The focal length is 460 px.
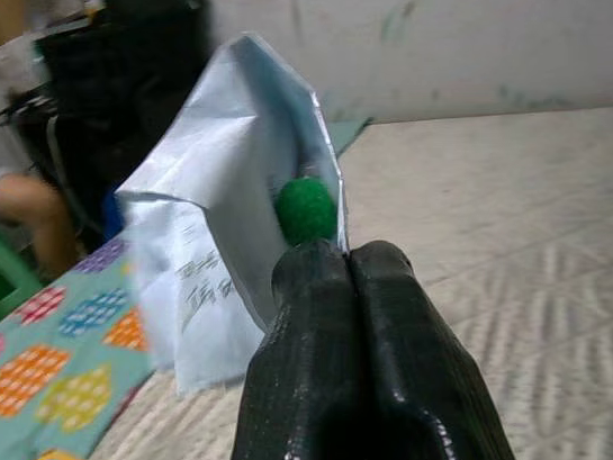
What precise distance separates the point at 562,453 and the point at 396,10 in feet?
3.70

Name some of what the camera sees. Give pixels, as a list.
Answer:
- bag (225, 277)

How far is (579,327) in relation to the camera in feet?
1.87

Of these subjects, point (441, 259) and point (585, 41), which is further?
point (585, 41)

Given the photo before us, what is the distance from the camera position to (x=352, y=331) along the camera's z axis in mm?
67

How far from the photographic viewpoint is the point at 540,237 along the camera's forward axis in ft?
2.43

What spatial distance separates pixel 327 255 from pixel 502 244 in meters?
0.73

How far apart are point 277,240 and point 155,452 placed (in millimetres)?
542

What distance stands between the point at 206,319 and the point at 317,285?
0.183 ft

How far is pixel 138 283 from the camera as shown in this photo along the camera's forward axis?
13.8cm

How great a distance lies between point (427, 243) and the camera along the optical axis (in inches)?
31.54

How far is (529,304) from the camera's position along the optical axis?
0.62 meters

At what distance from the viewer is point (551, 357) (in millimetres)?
543

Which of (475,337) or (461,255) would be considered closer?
(475,337)

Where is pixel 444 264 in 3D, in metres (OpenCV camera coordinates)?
(0.222, 0.057, 0.741)

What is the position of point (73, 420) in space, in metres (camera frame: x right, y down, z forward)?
(-0.334, 0.272, 0.653)

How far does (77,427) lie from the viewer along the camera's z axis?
638mm

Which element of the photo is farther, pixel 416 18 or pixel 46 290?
pixel 416 18
